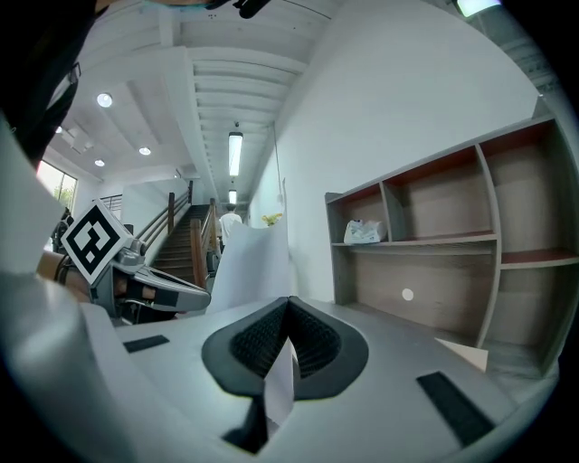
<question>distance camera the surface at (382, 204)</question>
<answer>51.7cm</answer>
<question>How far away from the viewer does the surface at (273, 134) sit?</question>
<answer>181.2cm</answer>
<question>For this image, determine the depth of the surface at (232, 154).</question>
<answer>194.9cm</answer>
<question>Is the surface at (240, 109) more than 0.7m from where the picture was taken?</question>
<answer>Yes</answer>
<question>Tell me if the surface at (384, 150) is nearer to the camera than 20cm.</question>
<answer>No</answer>
